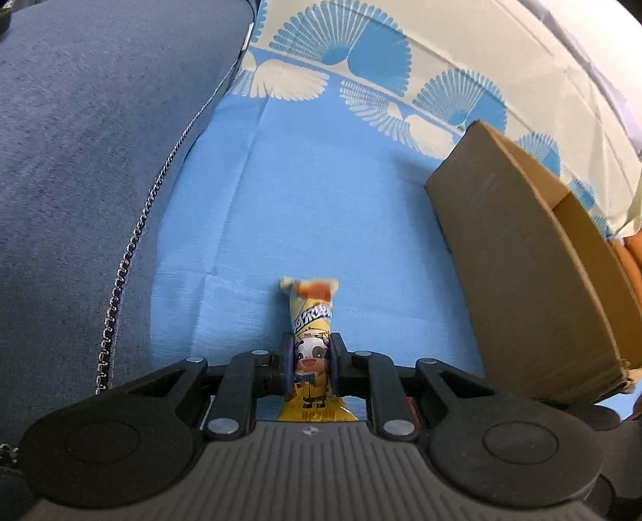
depth from camera for the spot at pixel (x=555, y=241)
Tell me briefly.
The range from the camera to the spot at pixel (x=555, y=241) is 19.1 cm.
How far away does the spot at pixel (x=433, y=347) sit from the point where this was shot? Tell me briefly.
The z-distance from the camera to the spot at pixel (x=433, y=347) is 23.9 cm.
The spot at pixel (x=96, y=150) is it farther from camera than the spot at pixel (x=368, y=45)? True or false?
false
Does the spot at pixel (x=99, y=73) appear closer to the camera than the spot at pixel (x=376, y=422) in this picture? True or false?
false
How far back from the lens is the spot at pixel (x=477, y=326)? Tell me briefly.
The spot at pixel (x=477, y=326) lies at roughly 26.8 cm from the camera.
Between the spot at pixel (x=376, y=422) and the spot at pixel (x=433, y=347), what's the distance? Tell me briefly.
The distance from the spot at pixel (x=376, y=422) to the spot at pixel (x=433, y=347) is 20.2 cm.
